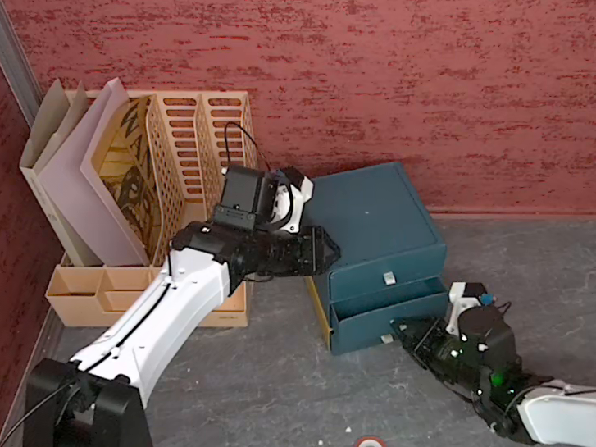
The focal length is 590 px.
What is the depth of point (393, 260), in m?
0.868
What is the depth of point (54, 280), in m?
1.016
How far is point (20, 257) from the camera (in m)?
1.034
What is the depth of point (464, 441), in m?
0.931
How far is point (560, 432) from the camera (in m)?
0.646
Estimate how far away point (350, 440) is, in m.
0.926
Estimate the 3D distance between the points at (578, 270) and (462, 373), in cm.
49.7
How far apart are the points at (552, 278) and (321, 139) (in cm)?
51.9
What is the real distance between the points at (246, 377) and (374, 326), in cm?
25.1
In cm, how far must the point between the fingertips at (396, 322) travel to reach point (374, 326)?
4.2
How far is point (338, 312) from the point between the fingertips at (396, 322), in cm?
9.3
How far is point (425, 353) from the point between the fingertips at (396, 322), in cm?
10.6
